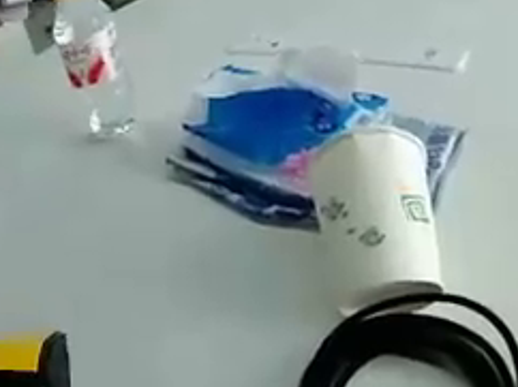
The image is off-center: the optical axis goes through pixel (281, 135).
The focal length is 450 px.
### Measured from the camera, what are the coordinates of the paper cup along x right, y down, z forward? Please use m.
(0.027, 0.020, 0.220)

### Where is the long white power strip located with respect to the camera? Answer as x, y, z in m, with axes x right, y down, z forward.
(0.148, -0.085, 0.481)

